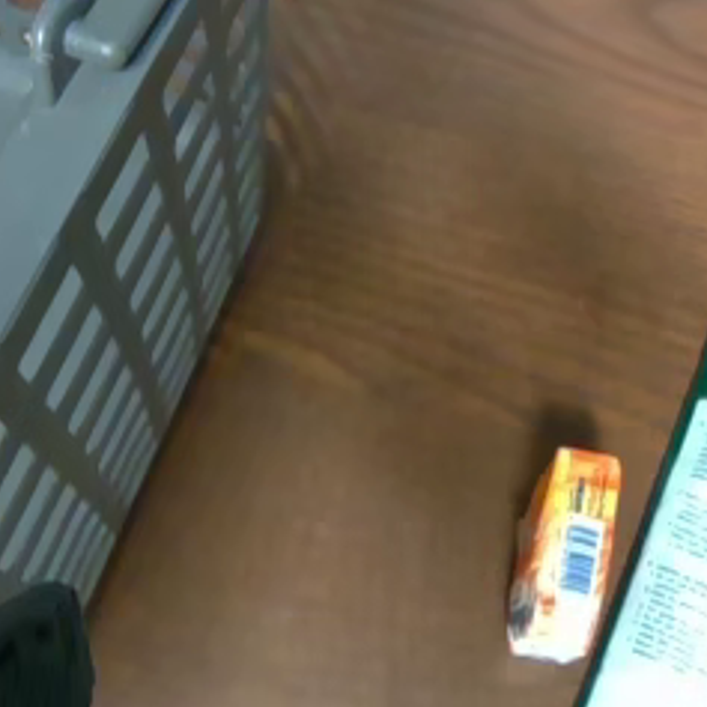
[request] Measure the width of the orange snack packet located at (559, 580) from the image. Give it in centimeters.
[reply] 3.5cm
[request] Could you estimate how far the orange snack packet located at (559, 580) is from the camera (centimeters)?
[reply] 35.5cm
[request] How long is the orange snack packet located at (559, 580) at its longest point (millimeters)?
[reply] 77mm
